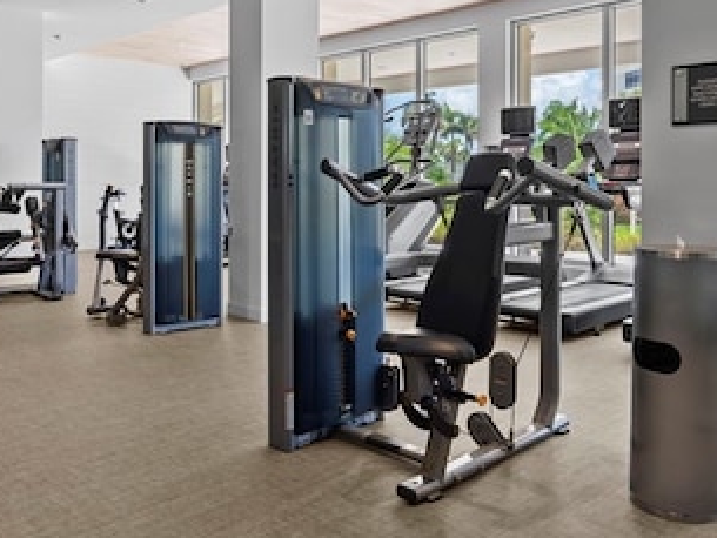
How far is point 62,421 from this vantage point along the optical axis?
3.80 metres

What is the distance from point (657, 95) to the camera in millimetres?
2934

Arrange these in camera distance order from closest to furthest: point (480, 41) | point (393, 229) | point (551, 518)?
point (551, 518) → point (393, 229) → point (480, 41)

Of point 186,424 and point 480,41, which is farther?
point 480,41

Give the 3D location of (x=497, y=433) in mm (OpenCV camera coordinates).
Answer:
(576, 674, 3146)

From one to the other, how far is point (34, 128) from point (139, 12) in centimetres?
193

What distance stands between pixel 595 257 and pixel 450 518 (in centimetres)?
479

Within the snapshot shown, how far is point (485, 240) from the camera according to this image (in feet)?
9.70

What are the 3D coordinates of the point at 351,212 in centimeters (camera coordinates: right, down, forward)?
(-3, -27, 358)

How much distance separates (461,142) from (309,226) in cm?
655

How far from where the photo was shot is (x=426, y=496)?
2813mm

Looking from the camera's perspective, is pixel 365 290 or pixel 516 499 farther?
pixel 365 290

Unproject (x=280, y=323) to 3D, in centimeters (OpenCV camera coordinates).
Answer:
(-33, 23, 331)

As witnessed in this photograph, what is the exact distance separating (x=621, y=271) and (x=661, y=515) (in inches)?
190

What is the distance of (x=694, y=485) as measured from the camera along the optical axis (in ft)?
8.56

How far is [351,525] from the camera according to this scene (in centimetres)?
263

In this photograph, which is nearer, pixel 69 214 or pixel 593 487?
pixel 593 487

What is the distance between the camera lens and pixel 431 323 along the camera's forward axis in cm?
307

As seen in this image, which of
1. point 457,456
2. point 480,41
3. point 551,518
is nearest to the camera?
point 551,518

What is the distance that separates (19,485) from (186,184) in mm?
3584

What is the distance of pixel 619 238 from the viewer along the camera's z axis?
8.29 meters

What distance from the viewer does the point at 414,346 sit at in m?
2.88

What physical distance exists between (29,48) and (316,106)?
721cm
